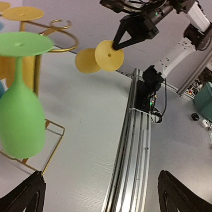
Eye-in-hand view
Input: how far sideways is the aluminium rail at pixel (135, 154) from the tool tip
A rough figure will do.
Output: Right by 11 cm.
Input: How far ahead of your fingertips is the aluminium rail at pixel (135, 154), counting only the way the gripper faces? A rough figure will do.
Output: 30 cm.
